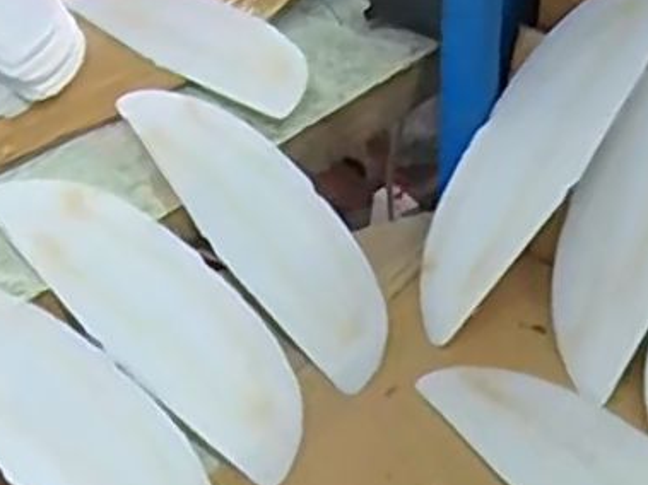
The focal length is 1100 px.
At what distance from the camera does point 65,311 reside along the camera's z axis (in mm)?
580

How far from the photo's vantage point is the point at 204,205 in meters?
0.62

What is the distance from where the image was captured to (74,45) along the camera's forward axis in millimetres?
700

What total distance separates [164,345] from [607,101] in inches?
10.26

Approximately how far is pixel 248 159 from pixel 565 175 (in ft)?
0.60

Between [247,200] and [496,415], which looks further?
[247,200]

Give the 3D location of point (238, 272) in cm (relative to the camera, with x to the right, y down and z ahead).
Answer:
(-4.7, 1.6, 61.0)

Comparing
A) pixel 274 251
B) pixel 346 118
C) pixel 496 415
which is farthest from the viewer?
pixel 346 118

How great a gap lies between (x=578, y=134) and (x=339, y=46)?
22.6 cm

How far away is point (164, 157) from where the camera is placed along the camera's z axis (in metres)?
0.63

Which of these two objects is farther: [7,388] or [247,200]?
[247,200]

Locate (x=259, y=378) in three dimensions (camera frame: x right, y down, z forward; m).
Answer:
(-0.034, 0.070, 0.572)

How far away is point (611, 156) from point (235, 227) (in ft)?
0.69

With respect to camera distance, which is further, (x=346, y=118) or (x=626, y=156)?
(x=346, y=118)

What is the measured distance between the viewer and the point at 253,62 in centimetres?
69.7

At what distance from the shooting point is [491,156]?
591 mm

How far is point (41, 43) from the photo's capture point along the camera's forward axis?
2.264ft

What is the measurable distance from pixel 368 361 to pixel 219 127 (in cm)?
16.9

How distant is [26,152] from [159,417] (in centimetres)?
20.1

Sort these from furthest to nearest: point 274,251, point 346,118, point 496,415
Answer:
1. point 346,118
2. point 274,251
3. point 496,415

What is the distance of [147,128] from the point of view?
2.081ft

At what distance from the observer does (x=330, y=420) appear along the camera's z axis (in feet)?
1.86

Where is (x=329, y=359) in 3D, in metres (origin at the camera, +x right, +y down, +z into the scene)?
(0.003, 0.062, 0.584)
